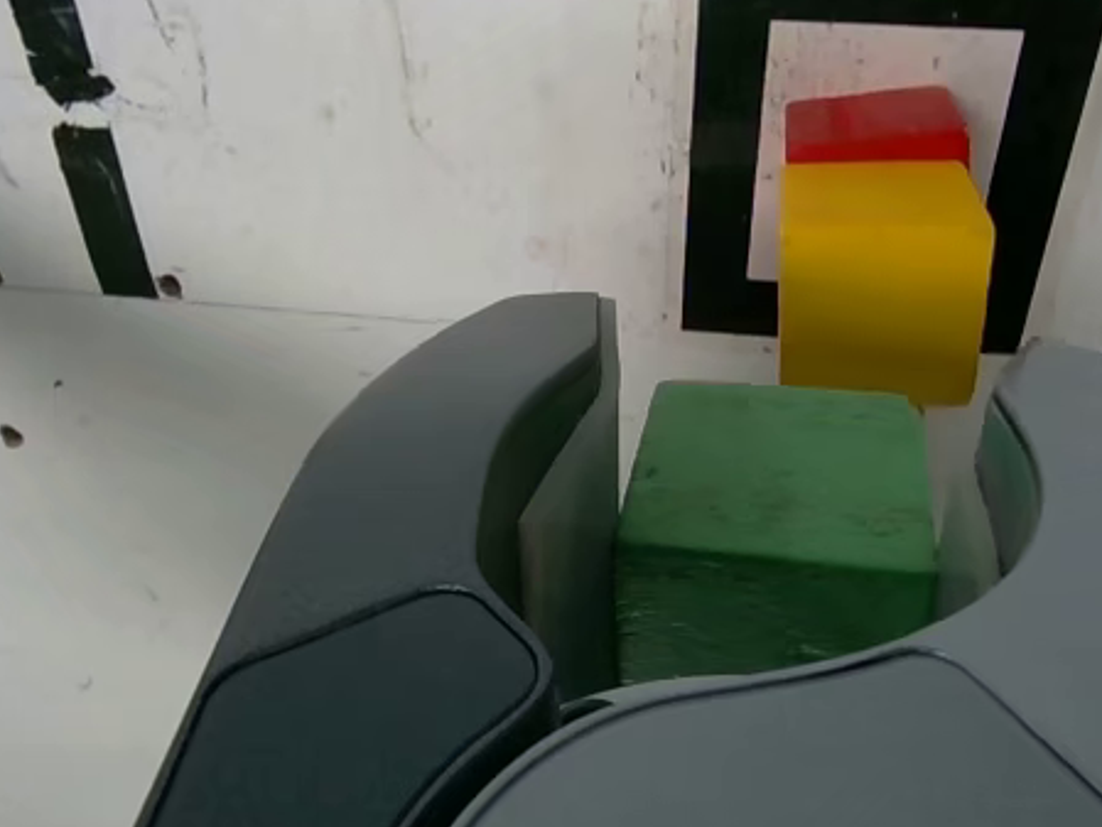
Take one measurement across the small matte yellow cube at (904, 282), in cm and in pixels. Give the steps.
Actual size: about 3.9 cm
Endpoints: (781, 279), (987, 284)
Size in pixels = sqrt((987 - 781)^2 + (284 - 279)^2) = 206 px
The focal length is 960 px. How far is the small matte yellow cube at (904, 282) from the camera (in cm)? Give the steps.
Distance from the camera = focal length * actual size / size in pixels = 960 * 3.9 / 206 = 18.2 cm
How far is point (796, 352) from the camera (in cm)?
19.6
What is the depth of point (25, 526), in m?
0.38
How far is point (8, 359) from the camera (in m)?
0.33
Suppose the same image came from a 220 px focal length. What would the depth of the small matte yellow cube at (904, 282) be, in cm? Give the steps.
Distance from the camera = focal length * actual size / size in pixels = 220 * 3.9 / 206 = 4.2 cm
